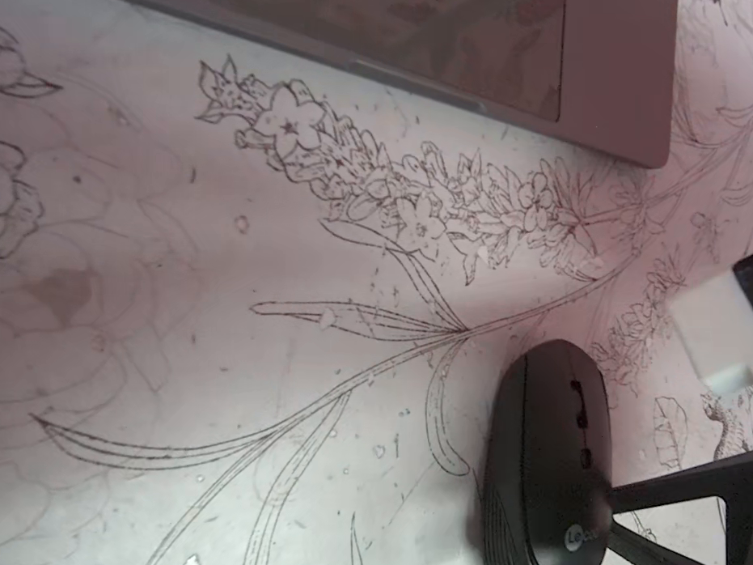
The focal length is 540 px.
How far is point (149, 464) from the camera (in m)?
0.14
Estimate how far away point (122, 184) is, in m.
0.14
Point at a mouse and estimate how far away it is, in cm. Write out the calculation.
Location: (546, 476)
Edges: (479, 475), (607, 472)
Size in the image = √((607 − 479)² + (475 − 472)²) = 128 px
Physical size ≈ 5.0 cm
Depth = focal length × physical size ÷ size in the image = 540 × 5.0 ÷ 128 = 21.1 cm
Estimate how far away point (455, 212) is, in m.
0.20
